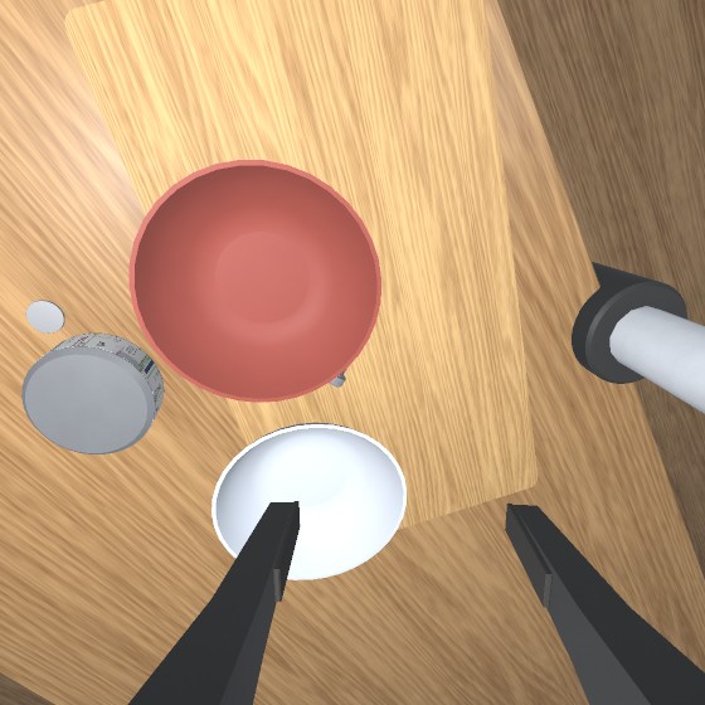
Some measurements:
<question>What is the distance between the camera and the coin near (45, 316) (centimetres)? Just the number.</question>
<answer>31.2</answer>
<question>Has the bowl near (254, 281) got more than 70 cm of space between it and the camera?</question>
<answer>No.</answer>
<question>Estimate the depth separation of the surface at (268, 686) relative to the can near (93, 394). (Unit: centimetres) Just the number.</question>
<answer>19.3</answer>
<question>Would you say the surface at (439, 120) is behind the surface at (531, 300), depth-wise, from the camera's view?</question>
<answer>No.</answer>
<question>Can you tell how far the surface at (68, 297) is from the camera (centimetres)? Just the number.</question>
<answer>31.1</answer>
